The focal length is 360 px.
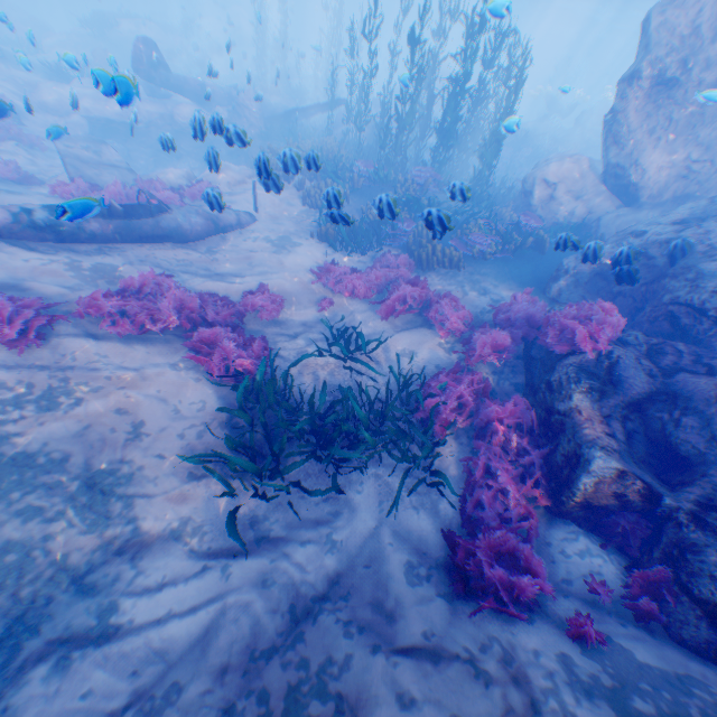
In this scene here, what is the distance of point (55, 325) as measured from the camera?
6266 millimetres

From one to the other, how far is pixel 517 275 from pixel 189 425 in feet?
31.2

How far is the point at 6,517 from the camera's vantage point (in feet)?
13.7

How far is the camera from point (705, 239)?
324 inches

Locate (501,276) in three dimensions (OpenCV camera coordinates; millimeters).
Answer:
(4196, -2419, 10531)

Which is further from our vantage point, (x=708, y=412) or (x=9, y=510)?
(x=708, y=412)

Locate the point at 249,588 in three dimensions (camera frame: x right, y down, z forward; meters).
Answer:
(-1.34, 2.82, 4.39)

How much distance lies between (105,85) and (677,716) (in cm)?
1074

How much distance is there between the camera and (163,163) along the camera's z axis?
21625mm

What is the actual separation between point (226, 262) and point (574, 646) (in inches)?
412

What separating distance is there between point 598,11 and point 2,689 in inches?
2676

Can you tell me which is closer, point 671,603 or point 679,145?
point 671,603

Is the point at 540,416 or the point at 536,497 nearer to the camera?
the point at 536,497

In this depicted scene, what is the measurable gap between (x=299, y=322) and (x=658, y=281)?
8191mm

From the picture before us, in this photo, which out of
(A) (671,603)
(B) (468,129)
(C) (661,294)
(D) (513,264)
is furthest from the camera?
(B) (468,129)

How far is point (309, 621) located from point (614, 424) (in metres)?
5.18

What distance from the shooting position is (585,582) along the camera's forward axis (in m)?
4.66

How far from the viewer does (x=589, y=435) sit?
528 centimetres

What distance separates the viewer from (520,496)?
569 cm

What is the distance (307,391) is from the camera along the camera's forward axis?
6988 millimetres

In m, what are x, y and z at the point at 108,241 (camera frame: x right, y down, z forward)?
(-6.29, -2.94, 9.01)

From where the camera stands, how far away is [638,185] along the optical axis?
12.1m

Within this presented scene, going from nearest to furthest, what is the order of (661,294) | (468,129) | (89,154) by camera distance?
(661,294) → (89,154) → (468,129)
